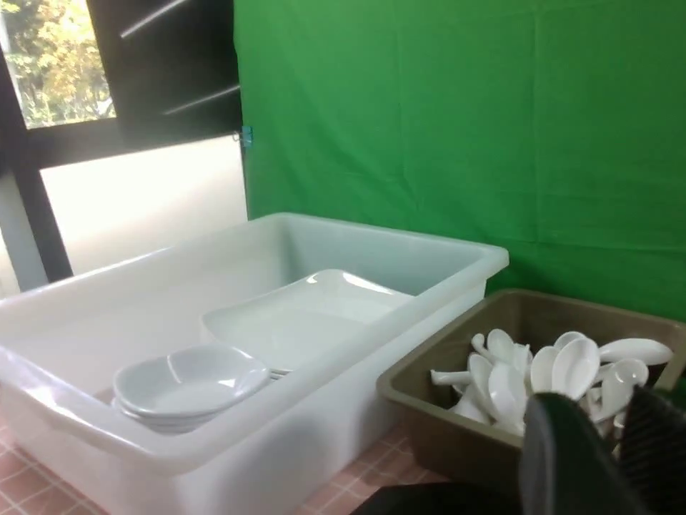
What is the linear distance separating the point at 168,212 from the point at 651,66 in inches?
73.38

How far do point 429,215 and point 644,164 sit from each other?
280 millimetres

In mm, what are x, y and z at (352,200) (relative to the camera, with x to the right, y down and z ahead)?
(14, -83, 944)

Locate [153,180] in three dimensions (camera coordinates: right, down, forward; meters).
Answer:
(-0.635, -0.257, 2.206)

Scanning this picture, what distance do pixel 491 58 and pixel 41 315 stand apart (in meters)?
0.577

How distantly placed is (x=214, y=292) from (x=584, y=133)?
1.693 ft

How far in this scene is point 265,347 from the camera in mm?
744

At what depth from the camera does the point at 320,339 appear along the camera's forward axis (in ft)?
2.475

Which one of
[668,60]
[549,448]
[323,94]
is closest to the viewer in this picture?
[549,448]

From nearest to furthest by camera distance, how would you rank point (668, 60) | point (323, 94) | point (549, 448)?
1. point (549, 448)
2. point (668, 60)
3. point (323, 94)

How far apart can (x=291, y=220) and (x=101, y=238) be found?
1295mm

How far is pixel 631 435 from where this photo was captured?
0.350 feet

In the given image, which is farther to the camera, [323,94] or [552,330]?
[323,94]

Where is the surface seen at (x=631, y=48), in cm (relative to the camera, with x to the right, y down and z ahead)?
(28.7, -20.8, 64.2)

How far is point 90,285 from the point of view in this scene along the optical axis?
763mm

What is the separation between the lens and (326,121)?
93.3cm

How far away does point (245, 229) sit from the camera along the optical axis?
936 millimetres

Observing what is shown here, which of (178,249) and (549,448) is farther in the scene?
(178,249)

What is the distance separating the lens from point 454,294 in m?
0.686

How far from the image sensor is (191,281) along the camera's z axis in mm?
872

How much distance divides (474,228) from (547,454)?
2.466ft

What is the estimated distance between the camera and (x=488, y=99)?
29.94 inches

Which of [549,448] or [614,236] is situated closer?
[549,448]
